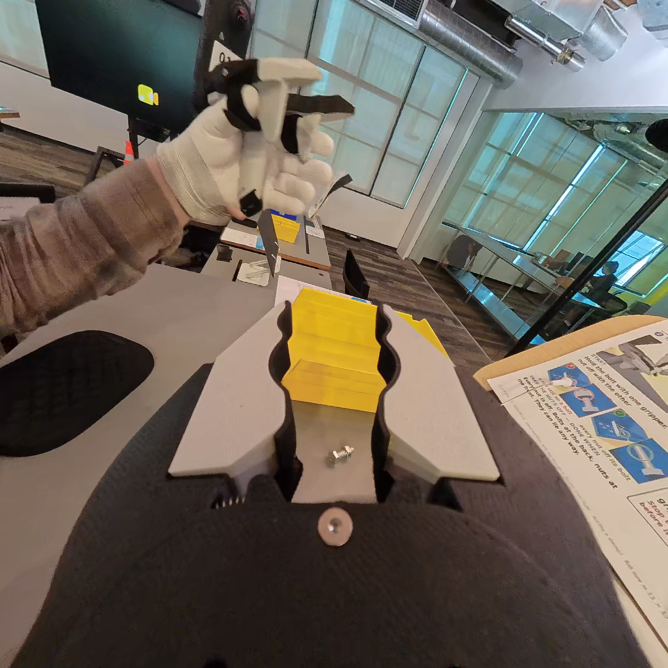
Next, the distance between point (158, 258) and point (111, 422). Report lengths in m. Roughly is fine. Answer in JSON.
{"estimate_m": 0.21}
How far away does point (158, 258) sit from the point where this was shot (m)? Roughly is fine. Answer in JSON.
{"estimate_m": 0.34}
Camera distance of point (286, 90) (m)? Roughly is fine. Answer in JSON.
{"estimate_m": 0.24}
the depth at point (648, 526) (m)? Roughly is fine. Answer in JSON.
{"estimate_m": 0.22}
